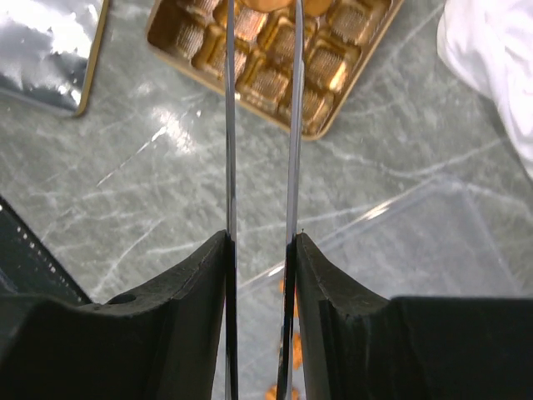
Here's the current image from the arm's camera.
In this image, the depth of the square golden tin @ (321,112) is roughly 31.8 cm.
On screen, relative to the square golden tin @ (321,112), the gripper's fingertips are lower.
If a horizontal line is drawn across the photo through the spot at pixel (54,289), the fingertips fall above it.
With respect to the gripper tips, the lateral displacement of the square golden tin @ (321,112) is 5.1 cm right.
